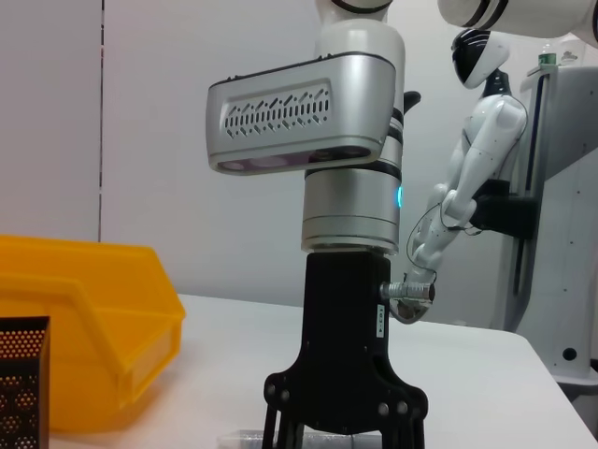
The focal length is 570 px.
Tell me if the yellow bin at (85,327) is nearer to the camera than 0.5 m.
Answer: yes
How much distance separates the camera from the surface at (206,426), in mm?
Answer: roughly 450 mm
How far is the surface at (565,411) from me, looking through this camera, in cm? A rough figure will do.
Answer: roughly 52 cm
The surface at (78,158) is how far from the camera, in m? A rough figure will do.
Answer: roughly 0.83 m
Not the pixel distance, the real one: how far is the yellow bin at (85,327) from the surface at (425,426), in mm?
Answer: roughly 283 mm
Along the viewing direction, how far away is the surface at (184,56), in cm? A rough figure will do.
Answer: roughly 81 cm
